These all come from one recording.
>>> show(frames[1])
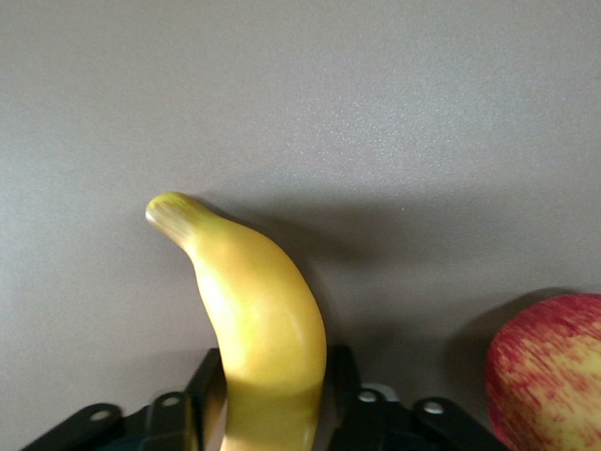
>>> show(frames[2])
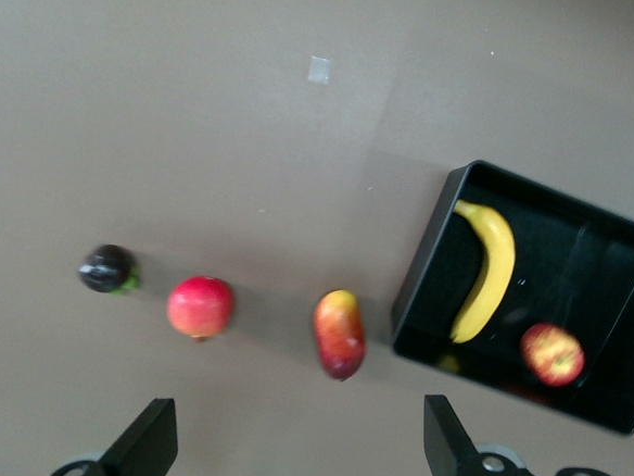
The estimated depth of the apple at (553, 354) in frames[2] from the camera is 20.3 in.
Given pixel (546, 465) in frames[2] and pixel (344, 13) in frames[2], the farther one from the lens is pixel (546, 465) in frames[2].
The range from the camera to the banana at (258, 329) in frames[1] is 4.8 in.
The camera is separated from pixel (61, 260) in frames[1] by 6.4 in.
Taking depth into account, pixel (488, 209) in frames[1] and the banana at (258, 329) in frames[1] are 3.7 in apart.
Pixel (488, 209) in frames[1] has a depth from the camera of 5.4 in.
